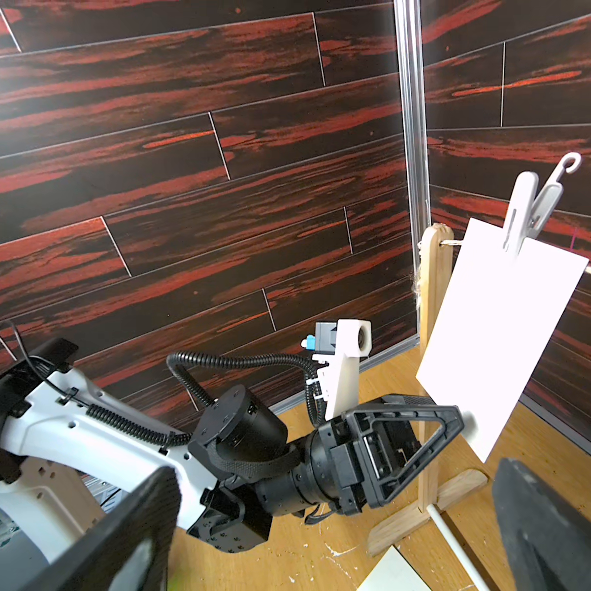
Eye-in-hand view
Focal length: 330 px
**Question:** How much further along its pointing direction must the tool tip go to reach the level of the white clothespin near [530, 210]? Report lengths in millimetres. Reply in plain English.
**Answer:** The approach-axis offset between the TCP and the white clothespin near [530, 210] is 155 mm.

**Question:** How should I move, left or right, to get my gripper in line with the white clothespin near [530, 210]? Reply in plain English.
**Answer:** To grasp the white clothespin near [530, 210], the jaws have to slide right.

